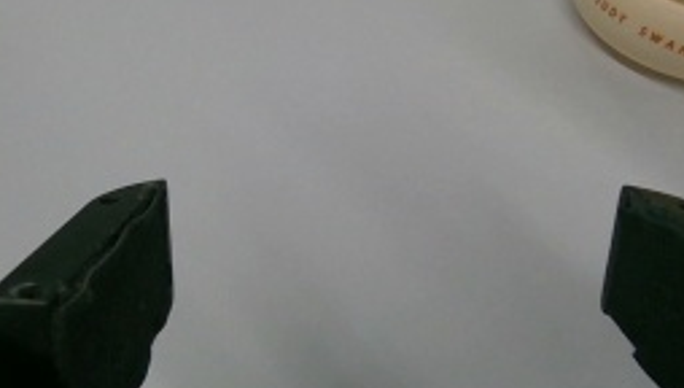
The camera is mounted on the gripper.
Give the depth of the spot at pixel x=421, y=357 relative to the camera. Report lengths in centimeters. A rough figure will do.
16 cm
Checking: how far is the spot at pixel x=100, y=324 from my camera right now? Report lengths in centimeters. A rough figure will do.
7 cm
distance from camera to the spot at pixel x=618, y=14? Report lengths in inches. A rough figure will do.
8 in
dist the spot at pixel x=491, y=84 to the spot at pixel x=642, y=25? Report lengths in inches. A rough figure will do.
2 in
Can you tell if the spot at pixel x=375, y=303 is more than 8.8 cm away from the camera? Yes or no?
yes
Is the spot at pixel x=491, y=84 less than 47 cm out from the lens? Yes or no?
yes
